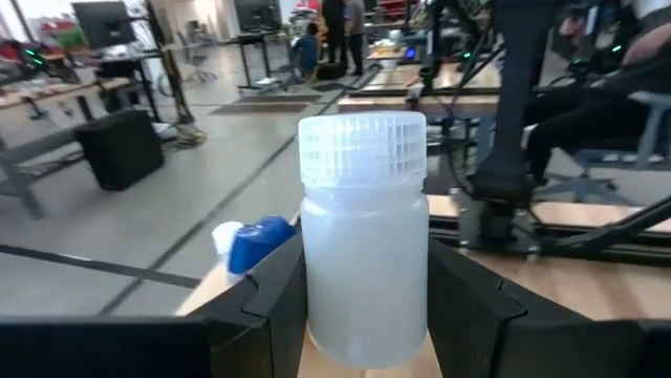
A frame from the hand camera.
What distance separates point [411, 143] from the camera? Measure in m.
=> about 0.09 meters
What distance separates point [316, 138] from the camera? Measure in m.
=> about 0.09 meters
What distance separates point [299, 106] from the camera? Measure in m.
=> about 4.68 meters
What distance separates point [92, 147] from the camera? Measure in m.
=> about 2.73 meters
